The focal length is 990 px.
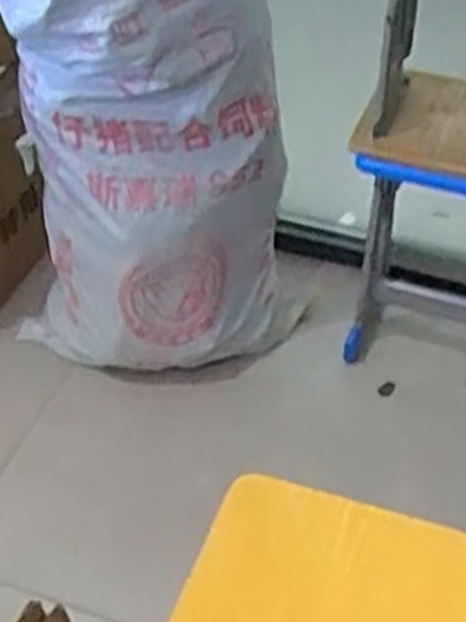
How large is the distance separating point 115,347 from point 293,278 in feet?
1.355

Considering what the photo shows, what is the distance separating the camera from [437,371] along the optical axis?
5.296 feet

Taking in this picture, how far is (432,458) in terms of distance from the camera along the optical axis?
161.3 centimetres

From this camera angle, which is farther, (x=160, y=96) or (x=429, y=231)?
(x=429, y=231)

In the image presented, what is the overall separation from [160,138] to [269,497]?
2.721ft

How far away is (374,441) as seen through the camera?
160.8 centimetres

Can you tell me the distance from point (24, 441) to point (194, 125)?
1.969ft

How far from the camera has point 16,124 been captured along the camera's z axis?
4.754 ft

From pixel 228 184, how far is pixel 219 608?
91.9 cm

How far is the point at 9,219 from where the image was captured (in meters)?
1.669

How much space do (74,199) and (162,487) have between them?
48.7 cm

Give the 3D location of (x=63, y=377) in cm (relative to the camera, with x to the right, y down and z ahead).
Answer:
(-28.7, 11.3, 167.2)

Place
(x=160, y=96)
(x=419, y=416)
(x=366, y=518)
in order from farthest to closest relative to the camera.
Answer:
(x=419, y=416) → (x=160, y=96) → (x=366, y=518)

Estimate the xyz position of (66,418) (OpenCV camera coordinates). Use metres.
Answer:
(-0.281, 0.182, 1.657)

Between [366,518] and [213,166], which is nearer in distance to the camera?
[366,518]

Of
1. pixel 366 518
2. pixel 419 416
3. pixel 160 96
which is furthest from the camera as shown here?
pixel 419 416

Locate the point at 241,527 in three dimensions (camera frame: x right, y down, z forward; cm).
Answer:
(0.5, 13.3, 59.7)

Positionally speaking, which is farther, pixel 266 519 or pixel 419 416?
pixel 419 416

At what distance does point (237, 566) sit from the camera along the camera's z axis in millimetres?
581

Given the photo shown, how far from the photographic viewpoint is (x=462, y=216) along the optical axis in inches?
67.52

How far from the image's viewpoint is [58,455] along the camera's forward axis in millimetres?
1551

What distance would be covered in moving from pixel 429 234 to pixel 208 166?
0.537 m

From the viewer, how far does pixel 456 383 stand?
62.41 inches
